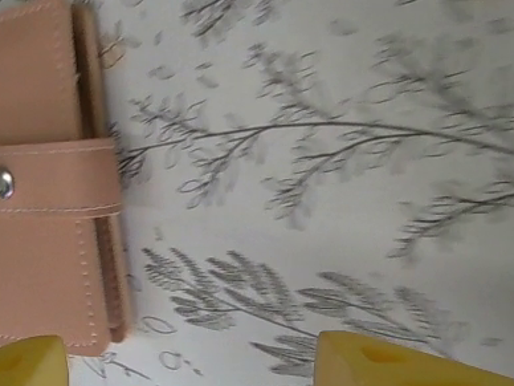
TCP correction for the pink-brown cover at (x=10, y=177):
Left by 2.0 inches; up by 0.2 inches.
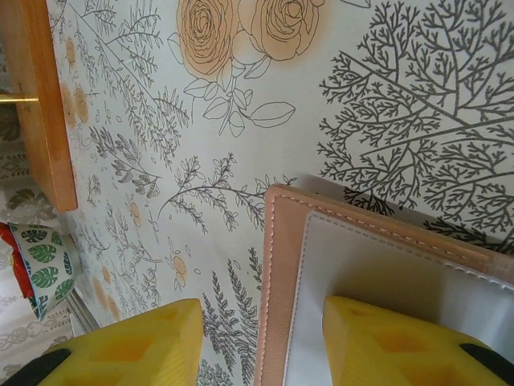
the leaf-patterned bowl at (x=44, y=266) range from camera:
13.3 inches.
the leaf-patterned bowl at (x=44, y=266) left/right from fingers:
Left by 9.2 inches.
